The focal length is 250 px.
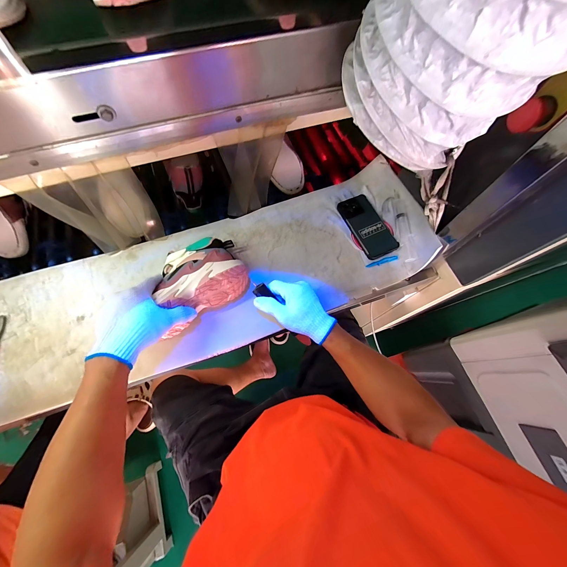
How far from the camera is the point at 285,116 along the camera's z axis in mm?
424

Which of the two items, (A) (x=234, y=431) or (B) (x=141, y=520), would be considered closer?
(A) (x=234, y=431)

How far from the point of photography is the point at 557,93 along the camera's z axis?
0.306 metres

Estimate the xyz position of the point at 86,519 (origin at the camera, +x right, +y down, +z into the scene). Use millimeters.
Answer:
(-217, 259, 272)

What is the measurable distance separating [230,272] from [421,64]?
1.205 feet

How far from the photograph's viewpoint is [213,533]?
1.053 feet

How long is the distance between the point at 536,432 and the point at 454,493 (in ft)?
1.722

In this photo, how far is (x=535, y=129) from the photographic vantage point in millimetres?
319

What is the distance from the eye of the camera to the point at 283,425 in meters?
0.438

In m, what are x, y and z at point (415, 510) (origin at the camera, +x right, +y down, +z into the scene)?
(0.132, 0.227, 0.248)

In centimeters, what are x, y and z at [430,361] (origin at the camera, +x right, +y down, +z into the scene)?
(51.6, 27.5, 87.0)

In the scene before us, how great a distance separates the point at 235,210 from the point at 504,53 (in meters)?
0.490

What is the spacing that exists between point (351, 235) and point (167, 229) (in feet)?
1.535

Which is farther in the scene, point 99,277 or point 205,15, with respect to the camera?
point 99,277

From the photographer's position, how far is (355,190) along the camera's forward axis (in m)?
0.624

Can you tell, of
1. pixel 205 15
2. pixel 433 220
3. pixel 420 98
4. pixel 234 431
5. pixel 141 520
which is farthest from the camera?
pixel 141 520

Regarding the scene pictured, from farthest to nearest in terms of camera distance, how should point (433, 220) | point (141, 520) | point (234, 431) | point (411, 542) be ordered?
point (141, 520), point (234, 431), point (433, 220), point (411, 542)

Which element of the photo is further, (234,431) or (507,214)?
(234,431)

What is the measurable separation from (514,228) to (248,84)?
662mm

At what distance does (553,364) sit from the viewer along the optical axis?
1.578 ft

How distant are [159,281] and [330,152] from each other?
619 millimetres

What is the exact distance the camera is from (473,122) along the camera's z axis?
0.284m

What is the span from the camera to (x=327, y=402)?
0.508 meters
